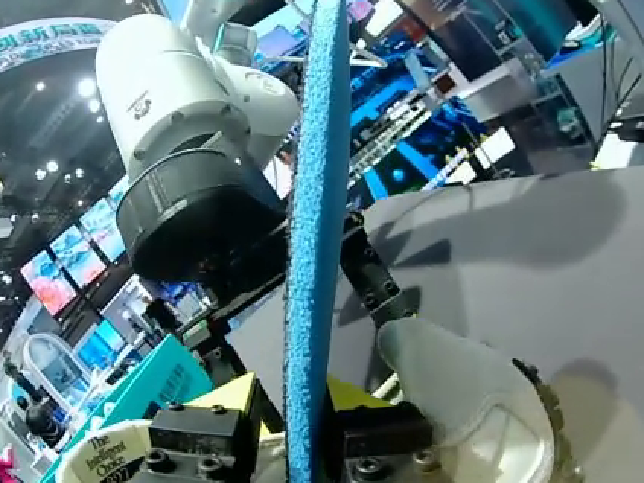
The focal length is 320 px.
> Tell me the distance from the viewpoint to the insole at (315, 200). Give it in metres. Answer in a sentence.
Looking through the camera, the insole at (315, 200) is about 0.069 metres away.
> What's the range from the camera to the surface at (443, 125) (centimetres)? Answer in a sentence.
The range from the camera to the surface at (443, 125) is 241.6 centimetres.
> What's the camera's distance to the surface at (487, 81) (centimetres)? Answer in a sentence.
From where the picture was taken, the surface at (487, 81) is about 310.7 centimetres away.
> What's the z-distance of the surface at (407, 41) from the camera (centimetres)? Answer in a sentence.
Relative to the camera, the surface at (407, 41) sits at a depth of 219.5 centimetres.
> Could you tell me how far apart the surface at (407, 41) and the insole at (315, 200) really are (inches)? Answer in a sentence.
The surface at (407, 41) and the insole at (315, 200) are 108.8 inches apart.
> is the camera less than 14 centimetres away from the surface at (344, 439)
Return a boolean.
True
